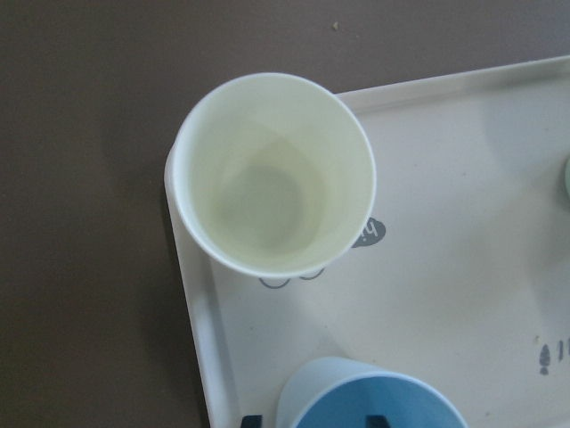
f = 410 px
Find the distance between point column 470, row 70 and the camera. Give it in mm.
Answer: 266 mm.
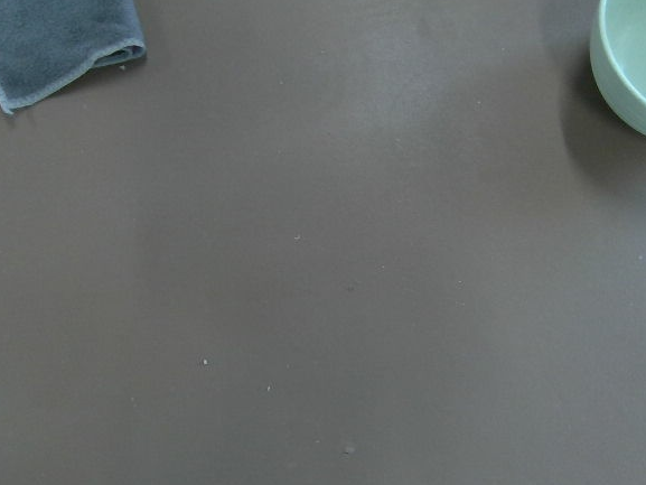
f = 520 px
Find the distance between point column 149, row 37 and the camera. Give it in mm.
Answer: 363 mm.
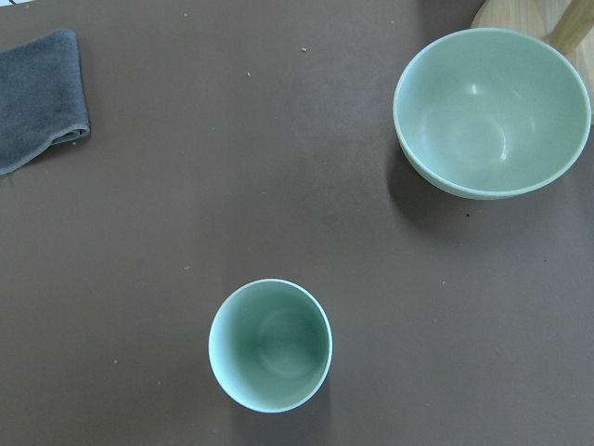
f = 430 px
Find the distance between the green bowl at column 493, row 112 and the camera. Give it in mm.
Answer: 350 mm.
